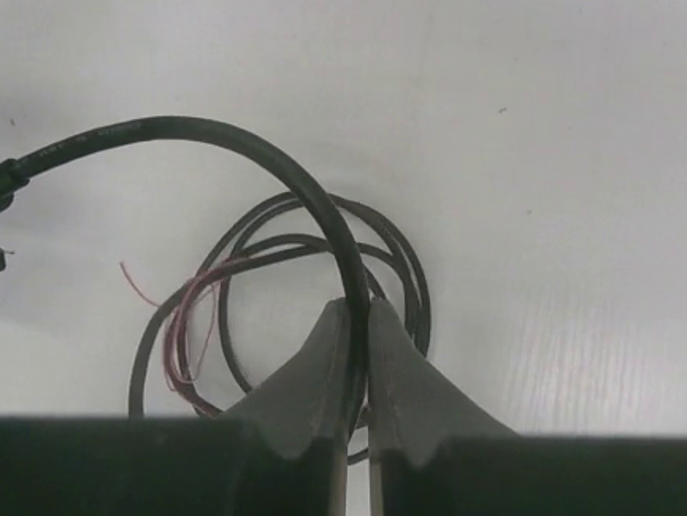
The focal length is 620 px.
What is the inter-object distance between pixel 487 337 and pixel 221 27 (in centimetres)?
28.9

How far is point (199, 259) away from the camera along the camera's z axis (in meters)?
0.423

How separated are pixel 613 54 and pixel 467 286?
0.176 m

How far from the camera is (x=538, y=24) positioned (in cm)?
40.1

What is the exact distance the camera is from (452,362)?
0.378m

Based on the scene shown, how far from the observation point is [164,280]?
16.74 inches

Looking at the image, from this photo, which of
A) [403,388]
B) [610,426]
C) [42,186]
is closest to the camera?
[403,388]

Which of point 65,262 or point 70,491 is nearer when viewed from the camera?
point 70,491

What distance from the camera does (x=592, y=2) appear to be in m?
0.397

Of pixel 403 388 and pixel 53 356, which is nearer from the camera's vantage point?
pixel 403 388

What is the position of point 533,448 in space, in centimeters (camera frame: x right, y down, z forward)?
(1.0, 1.0, 3.3)

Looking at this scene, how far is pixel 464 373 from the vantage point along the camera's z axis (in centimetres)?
37.6

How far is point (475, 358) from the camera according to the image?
1.231 feet

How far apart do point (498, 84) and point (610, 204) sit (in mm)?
105

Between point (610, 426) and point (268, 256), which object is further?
point (268, 256)

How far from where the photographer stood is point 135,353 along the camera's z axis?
42.1cm

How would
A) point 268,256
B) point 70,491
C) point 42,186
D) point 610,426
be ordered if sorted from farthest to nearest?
1. point 42,186
2. point 268,256
3. point 610,426
4. point 70,491

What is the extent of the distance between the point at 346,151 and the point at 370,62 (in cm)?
6.5

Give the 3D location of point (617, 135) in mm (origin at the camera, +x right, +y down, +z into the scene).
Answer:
(172, -76, 379)

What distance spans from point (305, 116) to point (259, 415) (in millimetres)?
362

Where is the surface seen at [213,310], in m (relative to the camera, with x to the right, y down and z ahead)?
(-0.086, 0.035, 0.413)

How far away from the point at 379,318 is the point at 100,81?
1.342 ft

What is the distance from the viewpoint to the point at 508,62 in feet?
1.317
